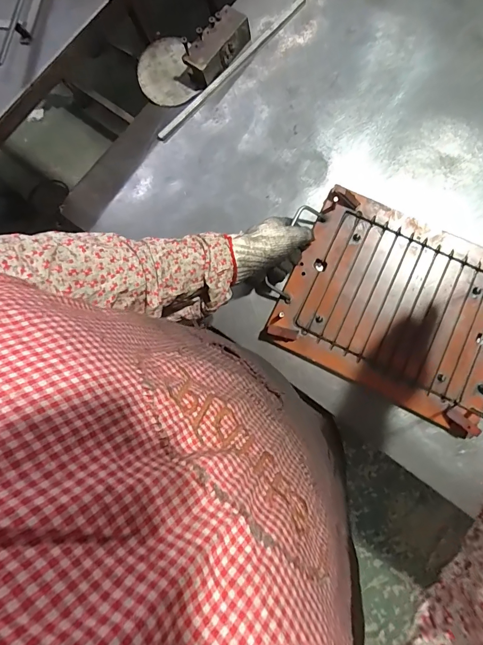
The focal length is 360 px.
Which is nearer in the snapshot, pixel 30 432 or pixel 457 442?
pixel 30 432

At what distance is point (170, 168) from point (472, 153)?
47.8 centimetres

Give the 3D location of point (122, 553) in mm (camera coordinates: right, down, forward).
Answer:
(-39, 75, 146)

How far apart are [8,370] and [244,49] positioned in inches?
24.67

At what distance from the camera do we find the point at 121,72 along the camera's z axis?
136.0 cm

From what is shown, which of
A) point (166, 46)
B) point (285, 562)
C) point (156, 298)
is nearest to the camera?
point (285, 562)

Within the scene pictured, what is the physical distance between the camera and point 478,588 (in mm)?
217

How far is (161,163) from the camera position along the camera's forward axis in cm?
56.9

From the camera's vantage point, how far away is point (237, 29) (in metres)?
0.515

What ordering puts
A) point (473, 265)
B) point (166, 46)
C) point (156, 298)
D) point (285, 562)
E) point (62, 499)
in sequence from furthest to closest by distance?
point (166, 46) > point (473, 265) > point (156, 298) > point (285, 562) > point (62, 499)

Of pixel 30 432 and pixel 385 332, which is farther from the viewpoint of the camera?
pixel 385 332

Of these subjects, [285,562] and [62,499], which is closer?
[62,499]

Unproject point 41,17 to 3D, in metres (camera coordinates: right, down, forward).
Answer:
(-0.273, -0.419, 0.466)

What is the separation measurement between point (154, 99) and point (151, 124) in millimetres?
46

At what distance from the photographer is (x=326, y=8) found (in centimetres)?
54.7

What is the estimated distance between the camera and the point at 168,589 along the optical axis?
0.460 feet

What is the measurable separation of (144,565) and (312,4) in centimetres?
77.9

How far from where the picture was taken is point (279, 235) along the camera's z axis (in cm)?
44.4

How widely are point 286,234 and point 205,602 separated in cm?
37.3

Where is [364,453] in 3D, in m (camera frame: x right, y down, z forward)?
(0.390, 0.387, 1.176)

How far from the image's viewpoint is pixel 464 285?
1.572 ft

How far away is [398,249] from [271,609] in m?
0.452

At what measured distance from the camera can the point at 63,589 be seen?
12.9 centimetres
